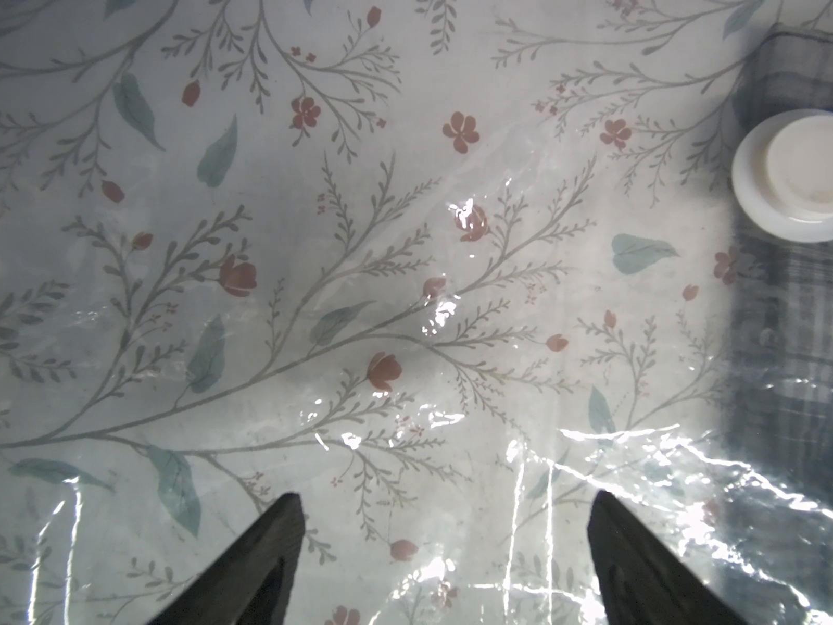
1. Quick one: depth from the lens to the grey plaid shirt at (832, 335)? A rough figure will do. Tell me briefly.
Estimated at 15 cm.
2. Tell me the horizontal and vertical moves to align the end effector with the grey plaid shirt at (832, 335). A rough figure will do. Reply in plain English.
Needs 17 cm to the right and 1 cm up to point at the grey plaid shirt at (832, 335).
